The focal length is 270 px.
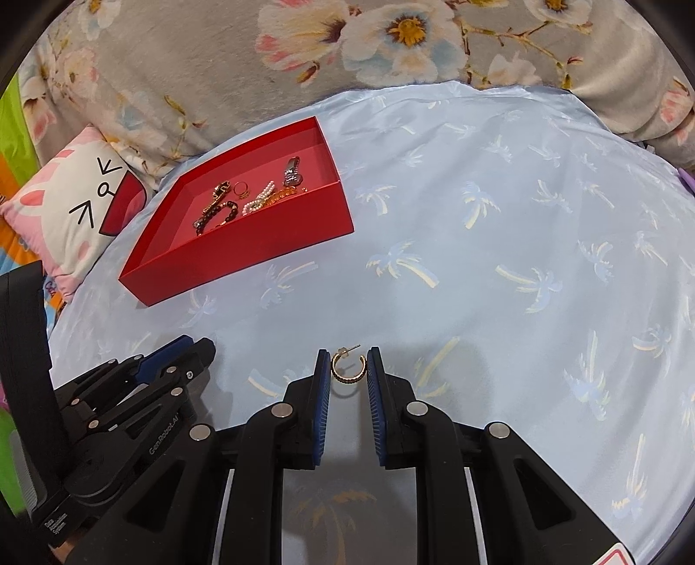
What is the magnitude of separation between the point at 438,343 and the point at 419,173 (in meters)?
0.189

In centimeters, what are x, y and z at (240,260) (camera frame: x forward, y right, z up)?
(21.9, -9.5, 2.7)

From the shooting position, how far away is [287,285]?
0.201 meters

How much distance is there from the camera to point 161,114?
1.255 ft

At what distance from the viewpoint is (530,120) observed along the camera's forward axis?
0.843ft

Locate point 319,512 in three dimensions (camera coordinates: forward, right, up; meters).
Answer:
(0.101, -0.015, -0.110)

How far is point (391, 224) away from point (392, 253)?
3.5cm

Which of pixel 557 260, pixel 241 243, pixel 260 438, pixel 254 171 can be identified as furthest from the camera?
pixel 254 171

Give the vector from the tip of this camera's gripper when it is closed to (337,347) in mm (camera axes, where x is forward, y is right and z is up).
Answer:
(31, -8, 3)

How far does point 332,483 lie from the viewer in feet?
0.361

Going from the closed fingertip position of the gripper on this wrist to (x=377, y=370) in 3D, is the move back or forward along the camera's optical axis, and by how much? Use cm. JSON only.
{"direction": "back", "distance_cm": 2.8}

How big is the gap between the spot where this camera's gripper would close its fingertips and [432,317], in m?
0.060

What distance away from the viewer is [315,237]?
8.56 inches

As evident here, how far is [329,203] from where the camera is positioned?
195 millimetres

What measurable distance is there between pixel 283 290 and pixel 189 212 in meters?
0.274

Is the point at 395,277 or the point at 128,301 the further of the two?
the point at 128,301

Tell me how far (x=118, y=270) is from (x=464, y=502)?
49.6 centimetres

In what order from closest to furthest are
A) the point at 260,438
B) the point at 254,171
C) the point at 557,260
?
1. the point at 260,438
2. the point at 557,260
3. the point at 254,171

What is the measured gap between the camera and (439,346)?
0.144 metres

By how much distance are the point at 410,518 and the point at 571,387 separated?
4.33 inches

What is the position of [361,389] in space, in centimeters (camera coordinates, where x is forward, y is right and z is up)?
(14.0, 0.6, -5.3)

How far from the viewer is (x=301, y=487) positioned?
0.111 metres

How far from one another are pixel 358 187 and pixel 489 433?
0.255m

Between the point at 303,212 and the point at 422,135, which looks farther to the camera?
the point at 422,135

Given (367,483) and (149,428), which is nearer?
(149,428)

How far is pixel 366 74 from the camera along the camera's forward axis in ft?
1.225

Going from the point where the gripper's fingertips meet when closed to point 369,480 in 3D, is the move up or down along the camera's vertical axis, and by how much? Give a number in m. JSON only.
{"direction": "down", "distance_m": 0.055}
